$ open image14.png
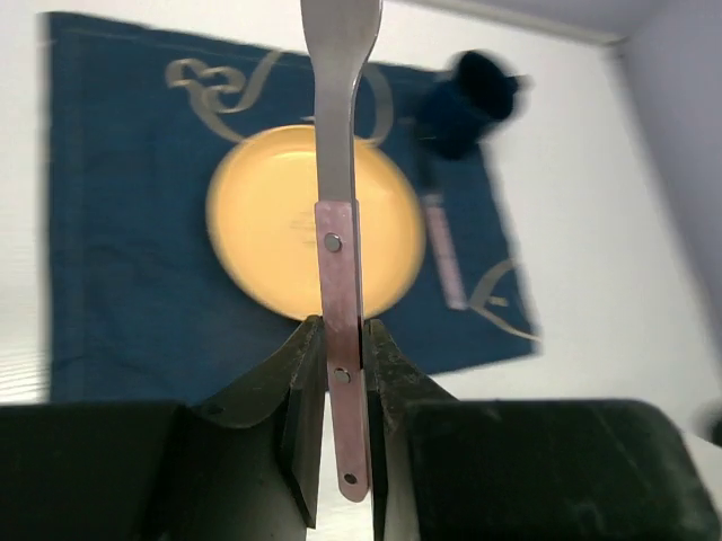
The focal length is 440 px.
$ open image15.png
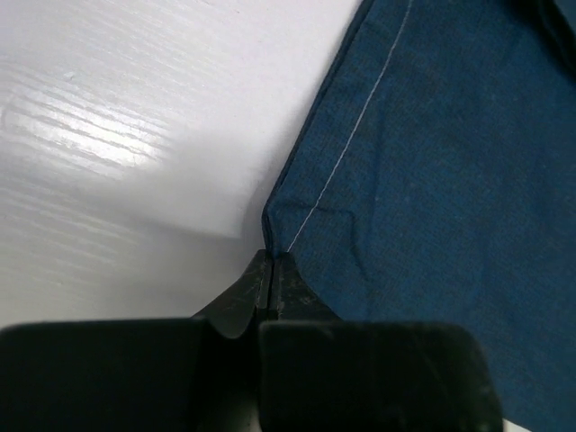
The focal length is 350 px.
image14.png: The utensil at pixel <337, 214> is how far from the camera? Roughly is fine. 5 in
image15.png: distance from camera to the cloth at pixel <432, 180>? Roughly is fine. 7 in
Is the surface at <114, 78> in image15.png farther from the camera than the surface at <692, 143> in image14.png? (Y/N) N
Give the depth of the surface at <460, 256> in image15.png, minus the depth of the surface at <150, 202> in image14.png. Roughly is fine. -8 in
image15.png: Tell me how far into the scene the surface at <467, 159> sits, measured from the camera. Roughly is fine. 7 in
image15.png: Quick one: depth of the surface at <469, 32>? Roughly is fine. 7 in
